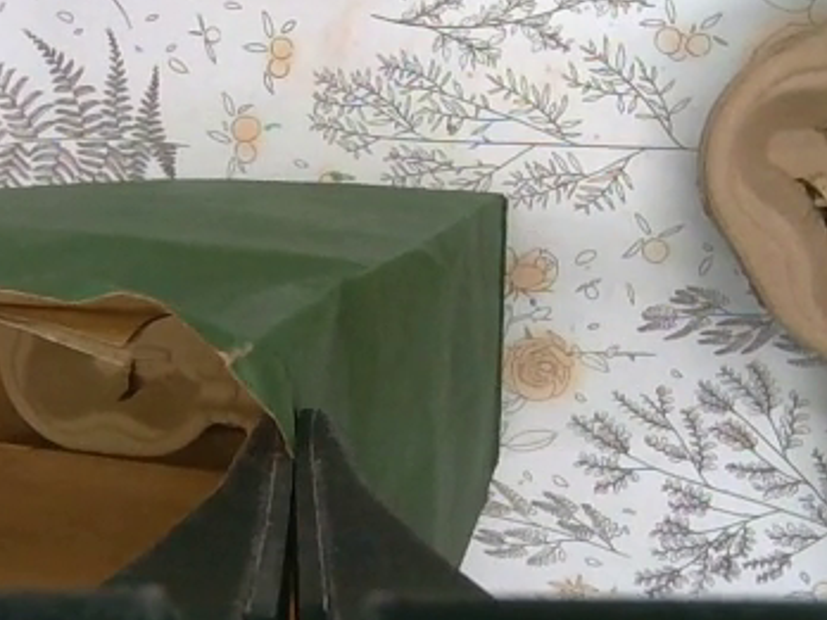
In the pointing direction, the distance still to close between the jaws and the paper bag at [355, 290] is 3 centimetres.
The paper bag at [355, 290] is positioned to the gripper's right.
